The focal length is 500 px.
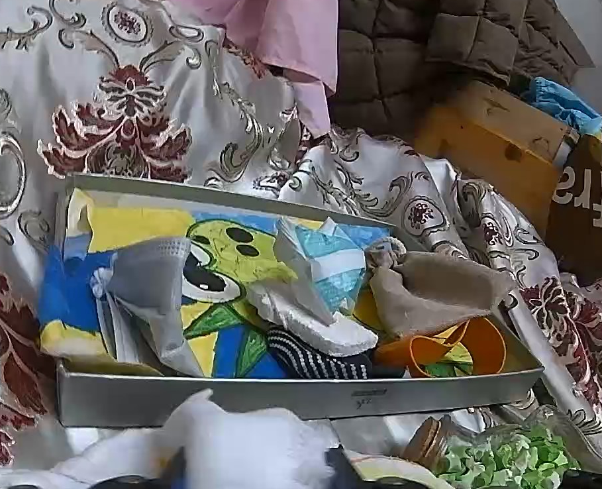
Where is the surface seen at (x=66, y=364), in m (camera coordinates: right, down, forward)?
(-0.107, 0.052, 0.203)

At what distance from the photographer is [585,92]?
226.9 centimetres

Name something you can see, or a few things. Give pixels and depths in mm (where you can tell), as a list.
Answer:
- white-and-blue packet (322, 262): 332 mm
- grey mask (150, 296): 255 mm
- beige cloth (434, 289): 403 mm
- grey tray (295, 398)
- brown quilt (442, 4): 741 mm
- white soft cloth (248, 468): 116 mm

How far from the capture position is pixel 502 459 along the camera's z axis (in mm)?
249

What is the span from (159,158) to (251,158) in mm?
125

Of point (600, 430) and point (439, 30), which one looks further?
point (439, 30)

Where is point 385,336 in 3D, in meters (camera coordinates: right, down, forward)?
(0.062, 0.065, 0.353)

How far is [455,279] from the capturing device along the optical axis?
388mm

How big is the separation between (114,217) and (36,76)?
0.532 ft

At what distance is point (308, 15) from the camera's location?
2.379ft

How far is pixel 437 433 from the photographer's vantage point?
251 millimetres

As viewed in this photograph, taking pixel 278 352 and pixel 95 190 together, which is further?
pixel 95 190

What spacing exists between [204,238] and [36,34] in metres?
0.274

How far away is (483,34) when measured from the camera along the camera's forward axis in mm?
689

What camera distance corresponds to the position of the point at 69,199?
38.1 centimetres

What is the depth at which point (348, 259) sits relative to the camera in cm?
34.2

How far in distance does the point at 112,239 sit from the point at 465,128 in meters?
0.606

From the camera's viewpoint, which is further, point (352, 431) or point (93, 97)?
point (93, 97)
